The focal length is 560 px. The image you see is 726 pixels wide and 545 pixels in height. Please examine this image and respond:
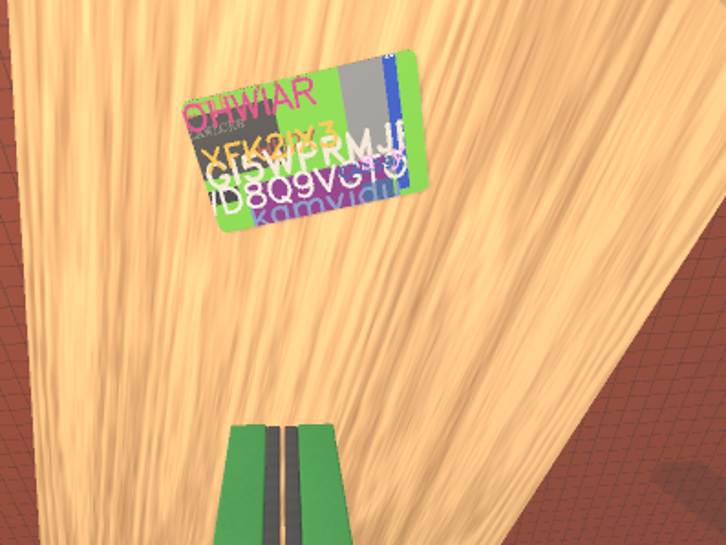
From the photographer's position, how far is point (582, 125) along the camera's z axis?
0.746 ft

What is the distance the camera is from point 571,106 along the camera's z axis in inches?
8.78

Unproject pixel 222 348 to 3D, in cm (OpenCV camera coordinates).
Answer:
(-6.6, 3.6, 25.8)

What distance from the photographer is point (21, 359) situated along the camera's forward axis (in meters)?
0.24

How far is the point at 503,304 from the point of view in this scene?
26.7 centimetres

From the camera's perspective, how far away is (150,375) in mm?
260

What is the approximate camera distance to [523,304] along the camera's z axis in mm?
268

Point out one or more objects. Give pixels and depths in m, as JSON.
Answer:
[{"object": "card", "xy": [311, 141], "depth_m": 0.213}]

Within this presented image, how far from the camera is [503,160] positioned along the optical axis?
0.23m

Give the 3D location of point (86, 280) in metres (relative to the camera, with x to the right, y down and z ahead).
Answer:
(-0.119, 0.004, 0.229)

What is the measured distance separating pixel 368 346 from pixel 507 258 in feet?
0.24

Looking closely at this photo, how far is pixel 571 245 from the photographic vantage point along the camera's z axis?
0.838 ft

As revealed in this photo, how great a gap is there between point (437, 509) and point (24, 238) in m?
0.27
